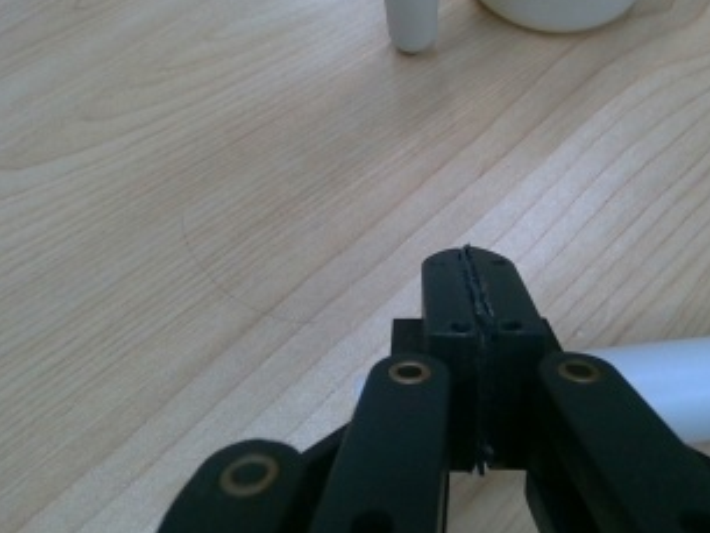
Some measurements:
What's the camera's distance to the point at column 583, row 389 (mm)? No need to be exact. 65 mm.
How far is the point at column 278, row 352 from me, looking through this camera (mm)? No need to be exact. 146 mm.
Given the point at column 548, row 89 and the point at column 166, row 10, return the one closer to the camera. The point at column 548, row 89.
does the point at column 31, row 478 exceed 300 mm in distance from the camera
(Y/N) N.
